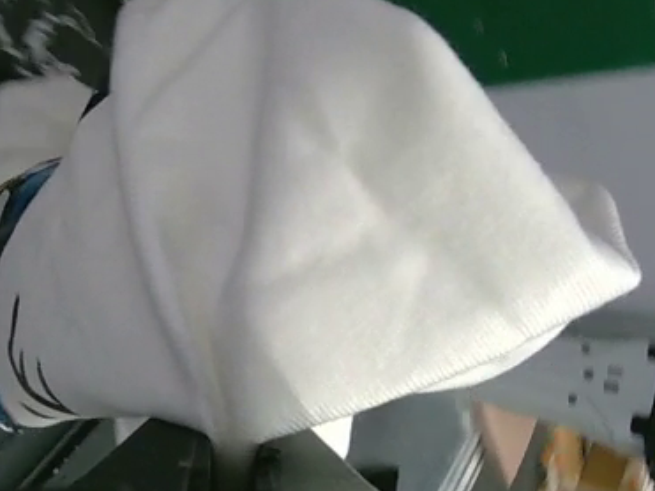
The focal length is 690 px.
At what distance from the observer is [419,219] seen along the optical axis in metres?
0.123

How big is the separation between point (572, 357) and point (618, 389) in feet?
0.105

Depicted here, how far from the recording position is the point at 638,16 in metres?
0.550

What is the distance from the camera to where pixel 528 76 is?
616 millimetres

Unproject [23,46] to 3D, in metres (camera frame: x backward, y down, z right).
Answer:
(-0.449, -0.134, -0.204)

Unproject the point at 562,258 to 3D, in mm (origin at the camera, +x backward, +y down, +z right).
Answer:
(-116, 2, 37)

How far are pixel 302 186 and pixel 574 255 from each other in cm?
4.7

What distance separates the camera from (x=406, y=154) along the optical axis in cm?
12.6

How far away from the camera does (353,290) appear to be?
122 millimetres

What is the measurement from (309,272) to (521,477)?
1.174 meters

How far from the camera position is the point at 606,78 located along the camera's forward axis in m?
0.658

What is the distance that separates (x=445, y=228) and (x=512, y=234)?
11 mm

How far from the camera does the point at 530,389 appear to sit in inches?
17.71

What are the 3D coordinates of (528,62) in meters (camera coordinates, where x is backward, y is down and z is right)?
(-0.609, -0.153, 0.167)

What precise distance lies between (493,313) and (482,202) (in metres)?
0.019

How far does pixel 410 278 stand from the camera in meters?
0.122

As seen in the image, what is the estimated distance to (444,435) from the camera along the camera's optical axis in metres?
0.957
